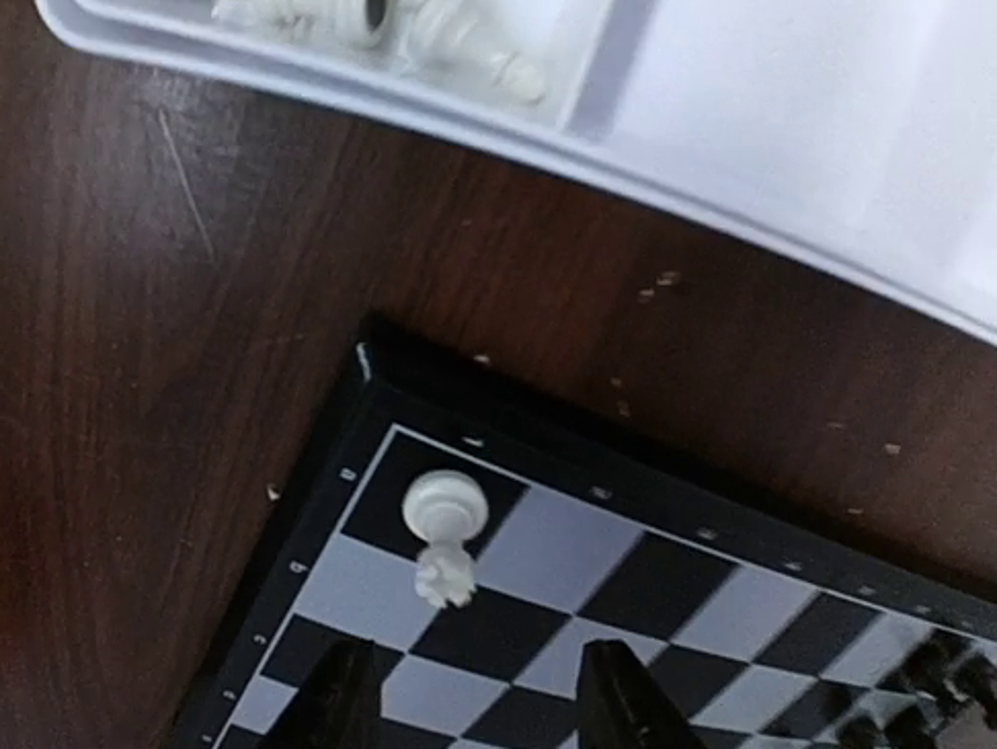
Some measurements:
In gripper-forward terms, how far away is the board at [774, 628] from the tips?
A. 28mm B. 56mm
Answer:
B
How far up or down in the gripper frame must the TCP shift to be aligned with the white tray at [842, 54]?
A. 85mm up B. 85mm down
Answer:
A
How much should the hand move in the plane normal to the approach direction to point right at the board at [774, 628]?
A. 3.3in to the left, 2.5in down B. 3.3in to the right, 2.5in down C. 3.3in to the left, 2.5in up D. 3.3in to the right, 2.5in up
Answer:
B
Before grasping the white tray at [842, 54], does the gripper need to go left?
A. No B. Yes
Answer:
A
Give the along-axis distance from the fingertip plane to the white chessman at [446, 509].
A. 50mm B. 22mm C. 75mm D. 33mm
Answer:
A
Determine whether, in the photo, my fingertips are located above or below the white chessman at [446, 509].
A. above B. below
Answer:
B
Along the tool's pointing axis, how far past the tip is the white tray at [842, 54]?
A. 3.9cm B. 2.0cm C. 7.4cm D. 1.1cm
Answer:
C
